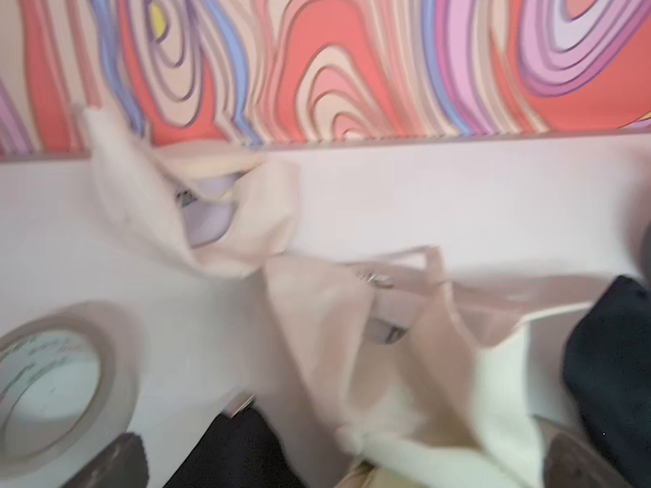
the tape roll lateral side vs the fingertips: Left
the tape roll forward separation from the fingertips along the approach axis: 14 cm
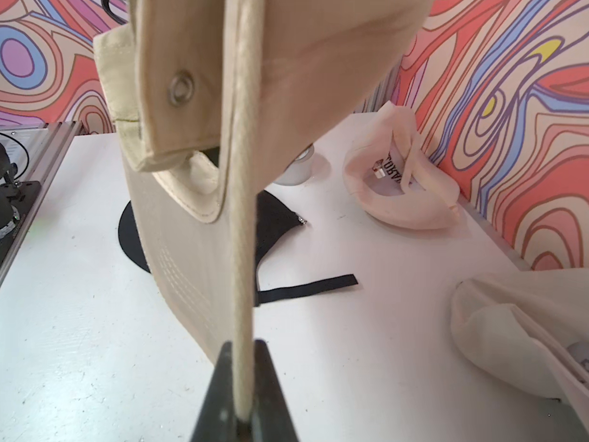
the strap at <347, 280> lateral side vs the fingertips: Right
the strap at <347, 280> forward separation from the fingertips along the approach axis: 26 cm
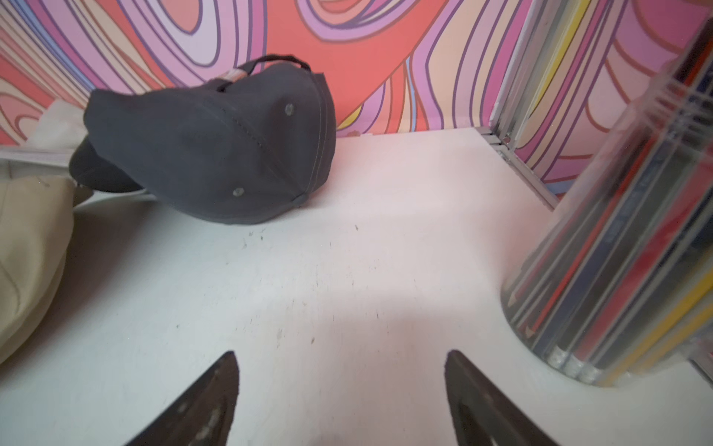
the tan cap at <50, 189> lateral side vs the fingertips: Left
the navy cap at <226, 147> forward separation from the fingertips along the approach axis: 11 cm
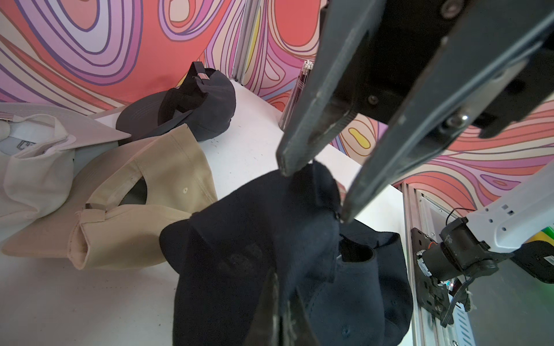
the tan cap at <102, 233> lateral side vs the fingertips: Left
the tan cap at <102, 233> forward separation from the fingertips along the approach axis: 7 cm
